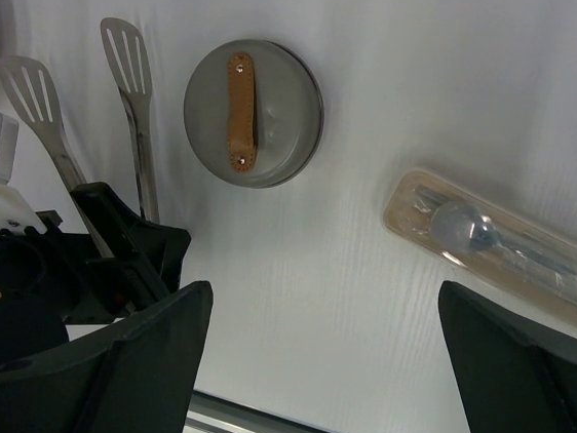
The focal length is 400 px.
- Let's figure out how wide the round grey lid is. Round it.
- About 4 in.
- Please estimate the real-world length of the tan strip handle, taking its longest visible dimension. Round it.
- About 3 in.
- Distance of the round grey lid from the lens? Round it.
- About 11 in.
